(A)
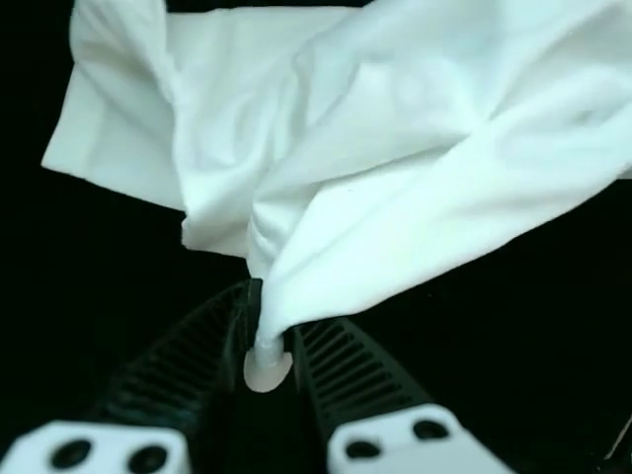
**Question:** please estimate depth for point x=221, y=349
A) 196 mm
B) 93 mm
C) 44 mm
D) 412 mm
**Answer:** B) 93 mm

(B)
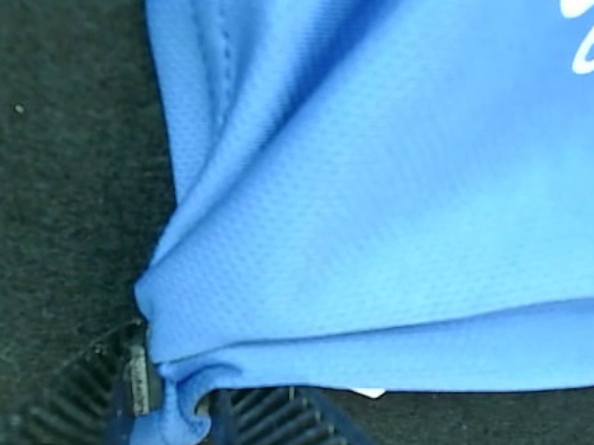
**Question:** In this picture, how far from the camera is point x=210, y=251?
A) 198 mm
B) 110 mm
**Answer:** B) 110 mm

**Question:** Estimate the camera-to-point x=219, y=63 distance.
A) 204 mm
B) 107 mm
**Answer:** B) 107 mm

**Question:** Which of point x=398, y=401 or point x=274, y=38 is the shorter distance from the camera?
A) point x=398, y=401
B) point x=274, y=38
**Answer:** B) point x=274, y=38

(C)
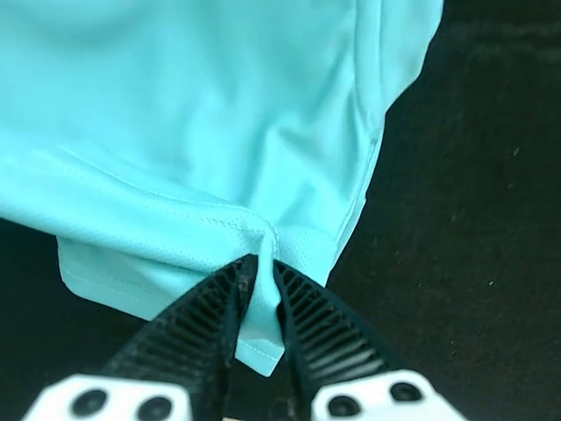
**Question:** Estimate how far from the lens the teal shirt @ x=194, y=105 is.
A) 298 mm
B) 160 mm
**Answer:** B) 160 mm

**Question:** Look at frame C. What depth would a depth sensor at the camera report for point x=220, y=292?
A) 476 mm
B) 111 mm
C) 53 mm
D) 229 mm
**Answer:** B) 111 mm

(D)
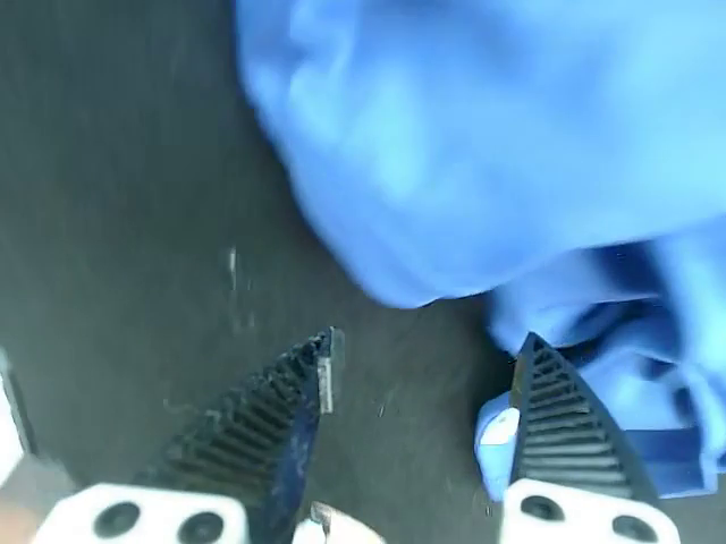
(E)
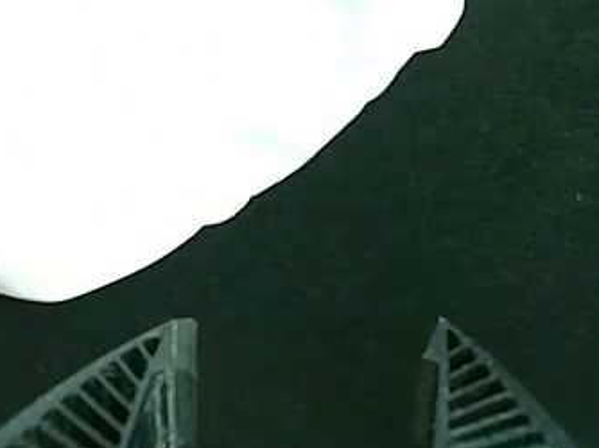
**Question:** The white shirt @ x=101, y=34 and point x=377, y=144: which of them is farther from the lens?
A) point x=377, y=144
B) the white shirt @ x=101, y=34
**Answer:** A) point x=377, y=144

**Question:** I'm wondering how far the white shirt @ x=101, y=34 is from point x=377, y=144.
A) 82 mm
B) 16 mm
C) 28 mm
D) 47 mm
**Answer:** A) 82 mm

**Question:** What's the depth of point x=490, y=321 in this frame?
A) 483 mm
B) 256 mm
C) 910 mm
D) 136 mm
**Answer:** B) 256 mm

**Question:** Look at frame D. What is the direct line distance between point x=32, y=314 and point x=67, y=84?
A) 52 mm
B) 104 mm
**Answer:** B) 104 mm

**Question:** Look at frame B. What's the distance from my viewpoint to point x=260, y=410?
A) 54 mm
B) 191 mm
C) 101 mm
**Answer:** C) 101 mm

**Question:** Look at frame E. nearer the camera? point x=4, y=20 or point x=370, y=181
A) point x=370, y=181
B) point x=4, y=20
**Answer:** B) point x=4, y=20

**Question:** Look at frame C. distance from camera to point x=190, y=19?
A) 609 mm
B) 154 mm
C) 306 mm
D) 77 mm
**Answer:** B) 154 mm

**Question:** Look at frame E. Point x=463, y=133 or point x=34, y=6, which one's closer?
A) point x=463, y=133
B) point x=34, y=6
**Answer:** B) point x=34, y=6

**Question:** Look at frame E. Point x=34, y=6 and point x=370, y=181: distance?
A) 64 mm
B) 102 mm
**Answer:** B) 102 mm

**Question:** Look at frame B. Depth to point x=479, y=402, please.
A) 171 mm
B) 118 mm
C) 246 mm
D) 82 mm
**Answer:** A) 171 mm

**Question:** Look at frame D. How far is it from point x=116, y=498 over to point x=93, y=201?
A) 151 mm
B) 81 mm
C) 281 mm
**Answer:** A) 151 mm

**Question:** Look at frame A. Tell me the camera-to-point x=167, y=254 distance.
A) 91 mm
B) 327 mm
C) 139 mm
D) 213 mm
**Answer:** D) 213 mm

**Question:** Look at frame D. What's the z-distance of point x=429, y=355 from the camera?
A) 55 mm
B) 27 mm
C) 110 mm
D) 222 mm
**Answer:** D) 222 mm

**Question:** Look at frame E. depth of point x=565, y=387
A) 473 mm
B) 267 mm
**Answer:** B) 267 mm

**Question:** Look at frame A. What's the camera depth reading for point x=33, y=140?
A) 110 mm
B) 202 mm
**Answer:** B) 202 mm

